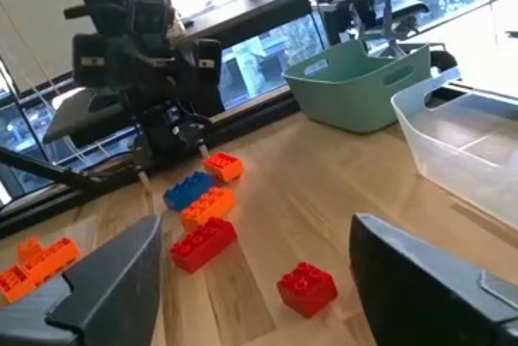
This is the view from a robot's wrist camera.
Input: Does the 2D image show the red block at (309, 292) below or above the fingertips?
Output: below
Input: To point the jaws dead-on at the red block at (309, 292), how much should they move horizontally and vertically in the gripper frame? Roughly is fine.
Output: right by 6cm, then down by 16cm
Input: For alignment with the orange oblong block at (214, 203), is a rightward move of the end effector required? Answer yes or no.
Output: no
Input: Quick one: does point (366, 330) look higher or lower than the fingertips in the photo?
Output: lower
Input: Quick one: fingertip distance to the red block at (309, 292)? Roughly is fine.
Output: approximately 25cm
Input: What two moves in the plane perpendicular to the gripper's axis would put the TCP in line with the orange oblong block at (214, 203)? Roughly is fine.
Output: left by 2cm, then down by 18cm
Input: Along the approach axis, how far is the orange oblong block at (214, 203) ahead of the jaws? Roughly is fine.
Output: approximately 38cm
